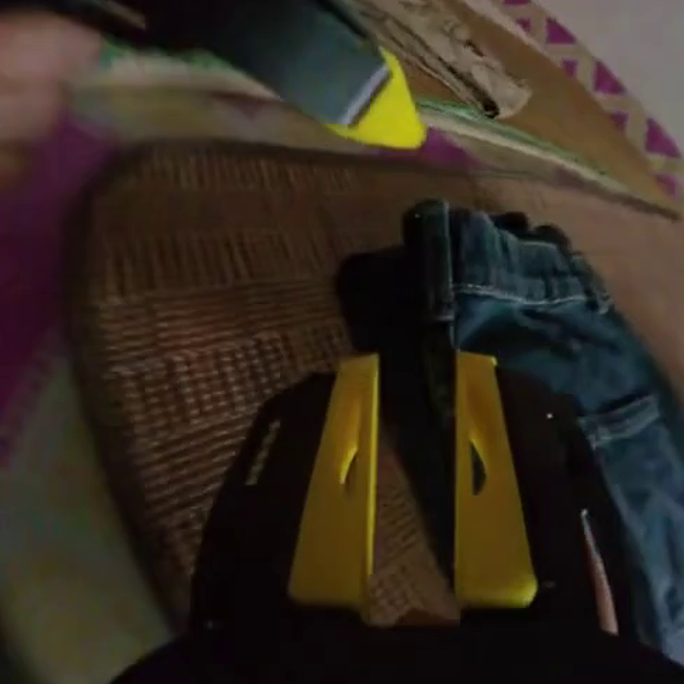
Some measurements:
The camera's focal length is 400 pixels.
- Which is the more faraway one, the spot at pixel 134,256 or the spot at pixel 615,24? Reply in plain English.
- My answer is the spot at pixel 615,24.
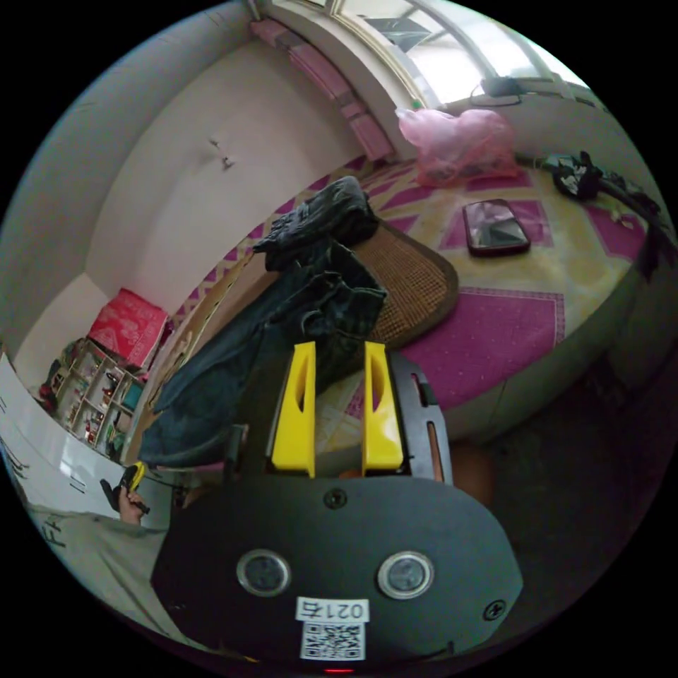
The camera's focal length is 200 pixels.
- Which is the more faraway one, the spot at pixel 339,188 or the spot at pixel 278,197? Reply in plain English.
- My answer is the spot at pixel 278,197.
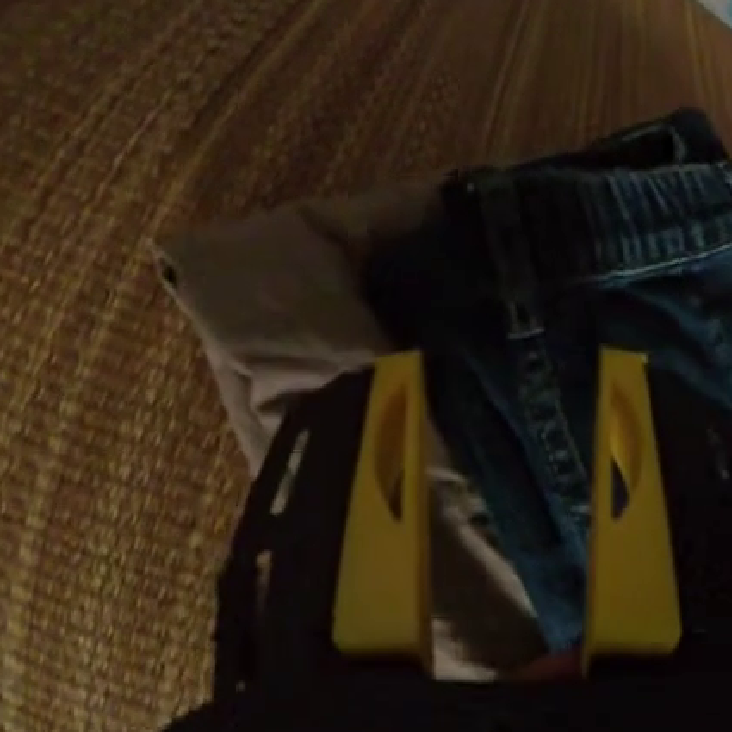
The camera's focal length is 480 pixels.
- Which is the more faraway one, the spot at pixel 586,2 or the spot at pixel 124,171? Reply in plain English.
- My answer is the spot at pixel 586,2.
